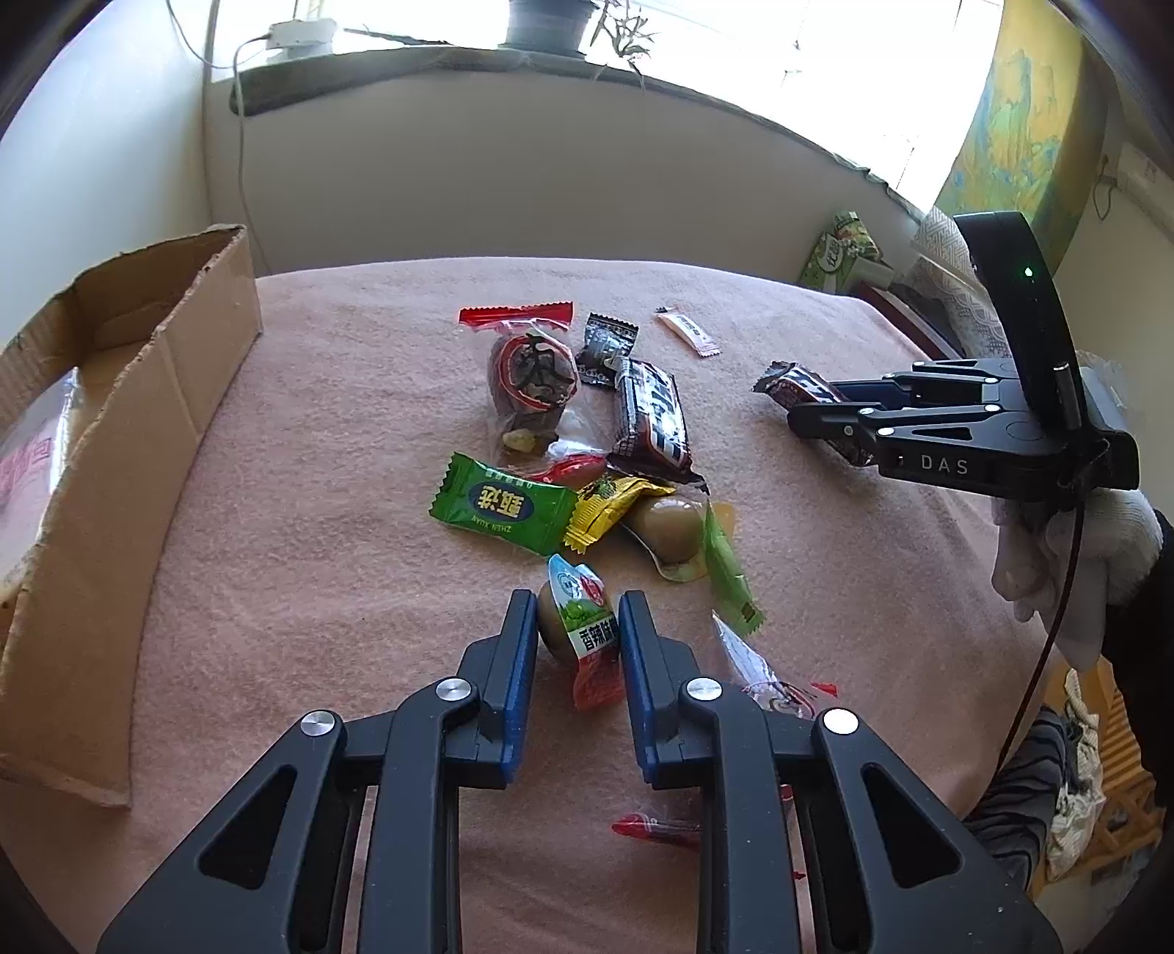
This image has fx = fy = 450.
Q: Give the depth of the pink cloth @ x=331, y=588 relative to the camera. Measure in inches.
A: 4.9 inches.
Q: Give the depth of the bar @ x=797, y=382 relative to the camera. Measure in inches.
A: 8.2 inches.
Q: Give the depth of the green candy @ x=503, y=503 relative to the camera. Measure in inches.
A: 5.8 inches.
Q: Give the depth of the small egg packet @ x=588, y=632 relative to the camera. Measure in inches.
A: 4.1 inches.
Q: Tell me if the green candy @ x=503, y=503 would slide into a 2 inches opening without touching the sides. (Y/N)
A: Y.
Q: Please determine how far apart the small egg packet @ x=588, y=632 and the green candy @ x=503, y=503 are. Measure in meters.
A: 0.059 meters.
